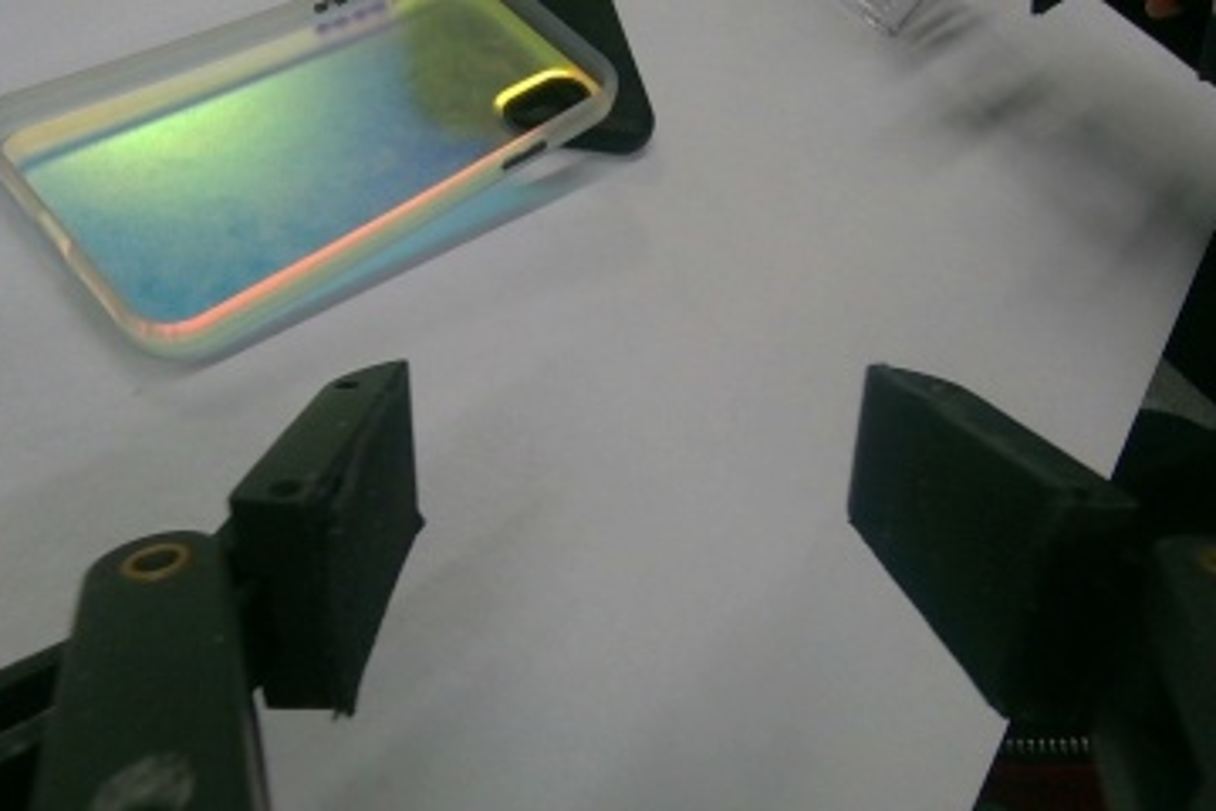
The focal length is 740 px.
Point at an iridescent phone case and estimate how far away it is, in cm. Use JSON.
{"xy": [221, 163], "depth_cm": 18.4}
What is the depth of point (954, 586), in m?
0.084
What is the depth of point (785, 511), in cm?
18.9
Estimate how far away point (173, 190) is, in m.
0.176
